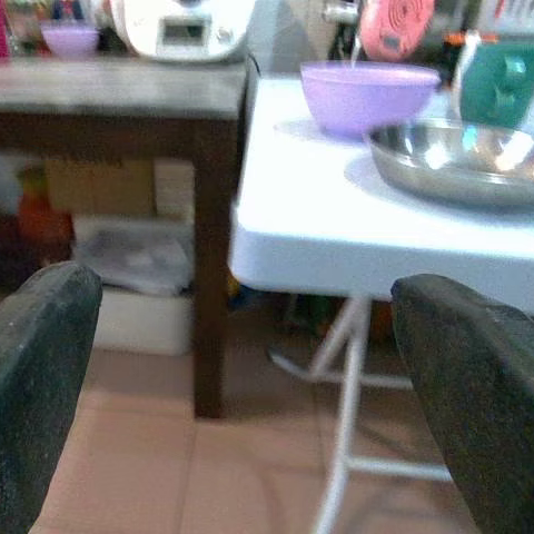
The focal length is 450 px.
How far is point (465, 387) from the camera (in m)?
0.074
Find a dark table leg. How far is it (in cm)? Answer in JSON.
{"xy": [215, 189], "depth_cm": 75.3}
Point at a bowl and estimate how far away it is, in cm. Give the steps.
Pixel: (363, 97)
Endpoints: (306, 98), (426, 102)
Size in the image = √((426 - 306)² + (102 - 98)²) = 120 px
True size ≈ 12.2 cm
Depth = focal length × true size / size in the image = 450 × 12.2 / 120 = 45.8 cm
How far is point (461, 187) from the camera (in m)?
0.319
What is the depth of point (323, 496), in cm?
88.1
